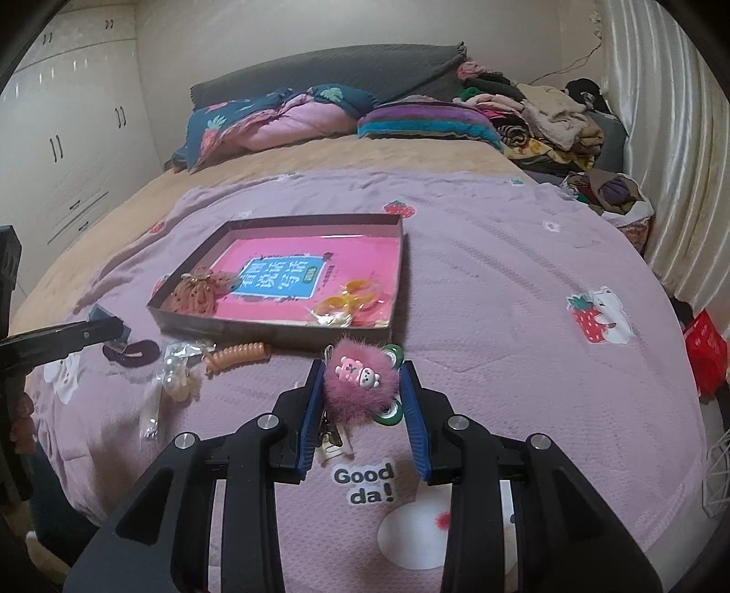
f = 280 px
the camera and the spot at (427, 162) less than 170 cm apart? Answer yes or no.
yes
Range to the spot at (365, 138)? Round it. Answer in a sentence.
In camera coordinates, the spot at (365, 138) has a depth of 106 cm.
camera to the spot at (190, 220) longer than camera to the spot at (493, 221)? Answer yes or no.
yes
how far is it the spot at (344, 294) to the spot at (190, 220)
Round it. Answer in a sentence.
The distance of the spot at (344, 294) from the spot at (190, 220) is about 49 cm.
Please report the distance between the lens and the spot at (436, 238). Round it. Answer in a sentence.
The depth of the spot at (436, 238) is 39 cm.
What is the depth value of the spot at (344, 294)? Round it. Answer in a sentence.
The spot at (344, 294) lies at roughly 30 cm from the camera.
